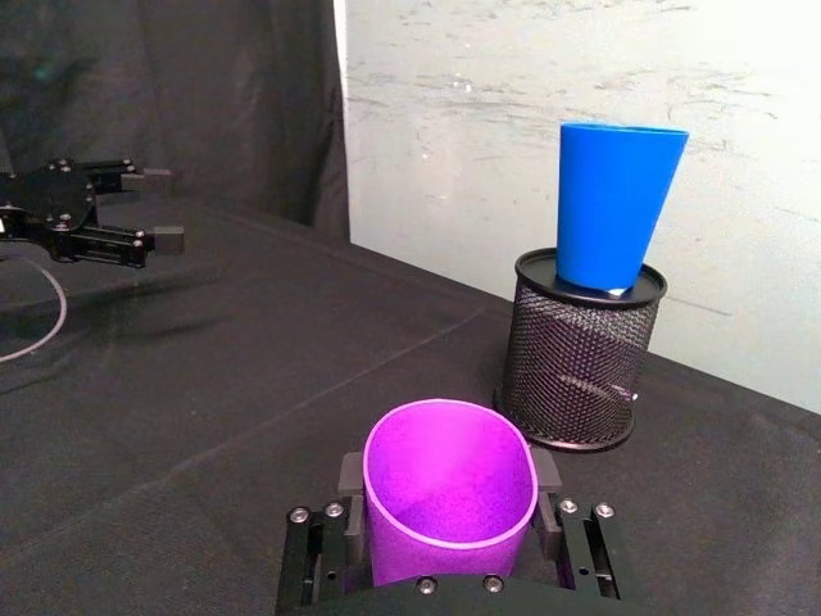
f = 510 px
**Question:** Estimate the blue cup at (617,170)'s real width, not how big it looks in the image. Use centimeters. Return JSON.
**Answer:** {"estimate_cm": 4.9}

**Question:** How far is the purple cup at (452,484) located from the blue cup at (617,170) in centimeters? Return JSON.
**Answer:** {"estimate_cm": 16.7}

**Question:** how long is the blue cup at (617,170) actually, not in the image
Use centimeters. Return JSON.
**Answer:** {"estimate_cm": 8.4}

